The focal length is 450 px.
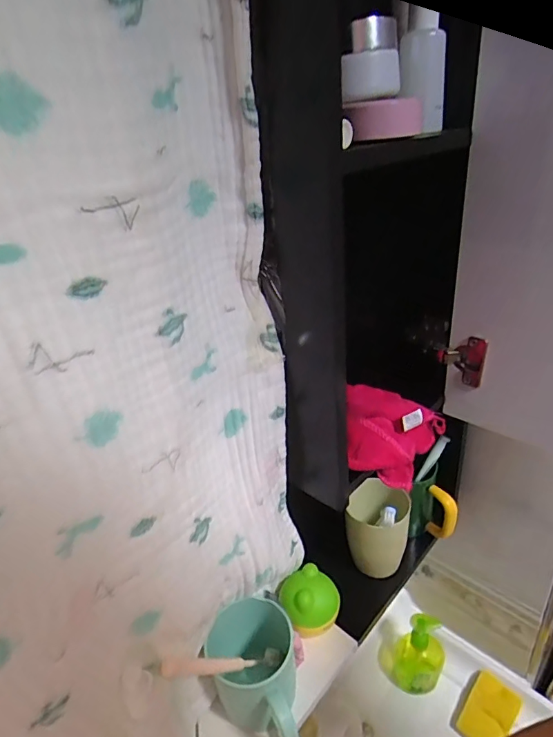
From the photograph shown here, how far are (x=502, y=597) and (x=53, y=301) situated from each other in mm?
778

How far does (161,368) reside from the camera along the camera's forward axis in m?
0.310

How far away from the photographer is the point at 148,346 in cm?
29.7

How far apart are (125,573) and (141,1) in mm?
354

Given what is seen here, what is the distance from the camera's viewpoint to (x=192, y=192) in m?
0.309

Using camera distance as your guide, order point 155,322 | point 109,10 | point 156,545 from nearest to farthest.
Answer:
point 109,10
point 155,322
point 156,545

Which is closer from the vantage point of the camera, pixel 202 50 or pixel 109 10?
pixel 109 10

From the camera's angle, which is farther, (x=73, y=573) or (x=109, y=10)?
(x=73, y=573)

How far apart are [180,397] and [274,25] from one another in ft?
0.820

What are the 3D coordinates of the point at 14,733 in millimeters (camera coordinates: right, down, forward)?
(-178, 248, 310)

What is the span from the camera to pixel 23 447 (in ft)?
0.842

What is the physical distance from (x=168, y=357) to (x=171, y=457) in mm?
77

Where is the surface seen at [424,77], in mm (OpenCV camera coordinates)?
(123, -241, 372)

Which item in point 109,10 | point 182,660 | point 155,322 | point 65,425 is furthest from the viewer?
point 182,660

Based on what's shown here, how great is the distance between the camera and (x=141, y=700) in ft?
1.145

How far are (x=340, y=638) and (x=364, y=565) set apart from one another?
0.088 meters

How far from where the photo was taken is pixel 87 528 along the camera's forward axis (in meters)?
0.300

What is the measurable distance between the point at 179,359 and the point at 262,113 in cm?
17.8

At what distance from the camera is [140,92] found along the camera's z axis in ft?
0.821

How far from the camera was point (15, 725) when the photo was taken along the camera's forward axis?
0.308 meters

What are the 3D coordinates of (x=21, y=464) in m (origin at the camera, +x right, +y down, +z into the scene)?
(-0.145, 0.055, 0.259)

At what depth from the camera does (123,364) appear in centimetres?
28.6

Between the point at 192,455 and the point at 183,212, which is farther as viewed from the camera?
the point at 192,455
